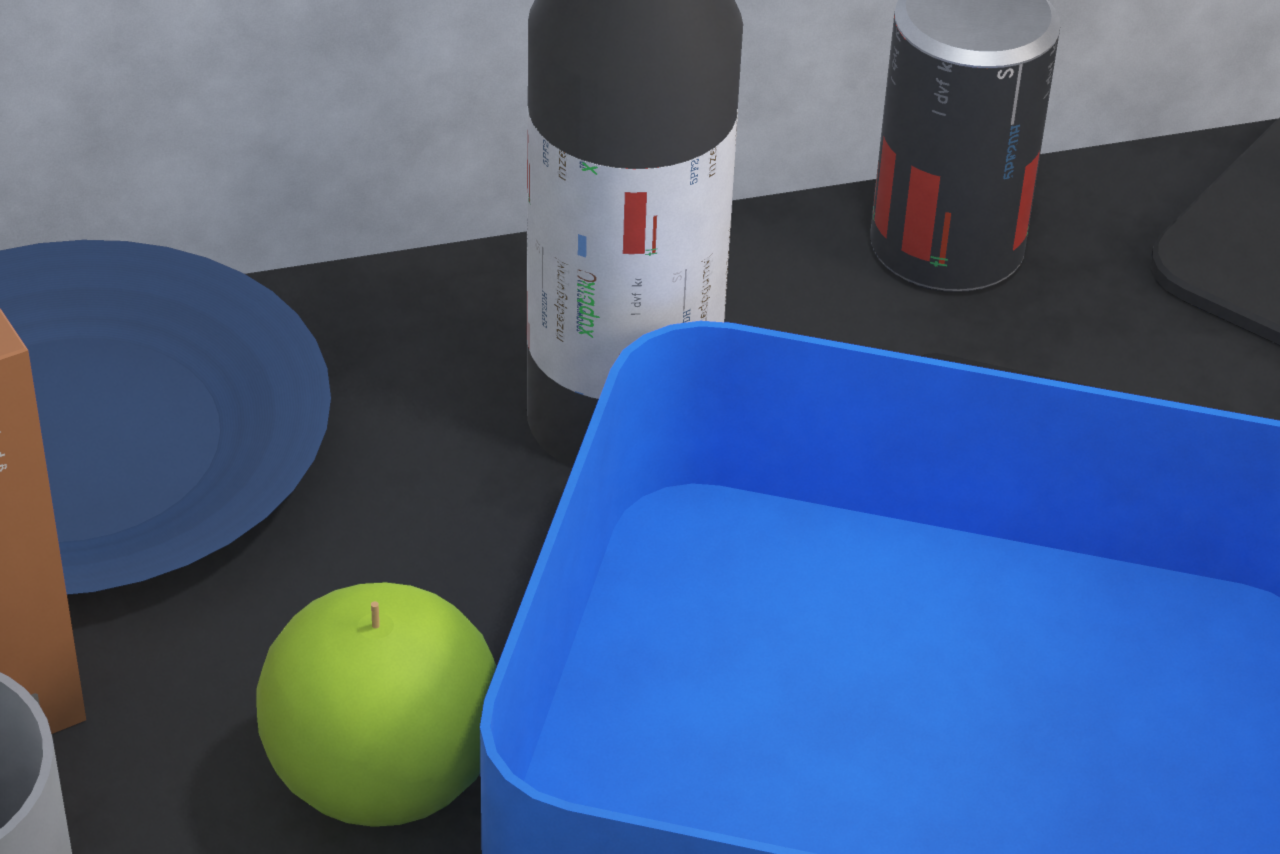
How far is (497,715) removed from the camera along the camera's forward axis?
2.927ft

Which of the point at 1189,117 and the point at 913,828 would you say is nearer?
the point at 913,828

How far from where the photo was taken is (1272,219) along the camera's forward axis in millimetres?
1196

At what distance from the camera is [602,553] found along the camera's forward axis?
1039 mm

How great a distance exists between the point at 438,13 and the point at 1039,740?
55.6cm

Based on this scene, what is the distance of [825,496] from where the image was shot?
1.065 metres

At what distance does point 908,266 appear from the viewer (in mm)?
1163

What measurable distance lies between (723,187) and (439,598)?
188mm

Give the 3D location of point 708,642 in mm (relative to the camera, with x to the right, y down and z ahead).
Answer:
(25, 78, 1013)

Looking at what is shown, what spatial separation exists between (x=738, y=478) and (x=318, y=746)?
234 mm

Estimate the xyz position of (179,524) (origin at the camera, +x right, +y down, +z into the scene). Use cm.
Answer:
(-17.2, 3.6, 104.0)

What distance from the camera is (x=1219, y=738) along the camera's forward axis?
98.6cm

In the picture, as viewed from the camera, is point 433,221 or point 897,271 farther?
point 433,221

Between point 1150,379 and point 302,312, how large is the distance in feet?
1.142

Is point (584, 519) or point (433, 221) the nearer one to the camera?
point (584, 519)

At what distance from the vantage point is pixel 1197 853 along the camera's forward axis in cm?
94.7

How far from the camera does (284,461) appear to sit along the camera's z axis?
3.467 ft

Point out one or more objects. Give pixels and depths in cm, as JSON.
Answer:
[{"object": "can", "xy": [962, 138], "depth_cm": 111.1}]
